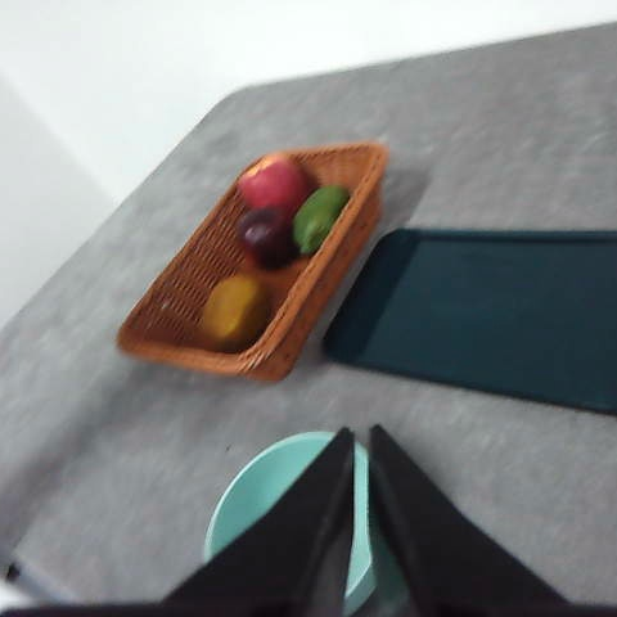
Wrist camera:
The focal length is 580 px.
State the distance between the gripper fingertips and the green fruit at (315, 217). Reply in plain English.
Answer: approx 44.6 cm
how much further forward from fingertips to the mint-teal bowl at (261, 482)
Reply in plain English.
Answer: 21.8 cm in the pointing direction.
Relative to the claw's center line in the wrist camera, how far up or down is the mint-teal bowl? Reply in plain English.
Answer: Estimate: 18.0 cm down.
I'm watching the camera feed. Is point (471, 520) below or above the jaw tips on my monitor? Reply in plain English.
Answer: In the 2D image, point (471, 520) is below the jaw tips.
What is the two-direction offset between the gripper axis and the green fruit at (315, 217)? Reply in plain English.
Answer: It's 4.1 cm left and 4.9 cm down.
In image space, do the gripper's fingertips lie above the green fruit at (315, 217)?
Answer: No.
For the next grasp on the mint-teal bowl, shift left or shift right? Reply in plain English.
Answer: It's left for the mint-teal bowl.
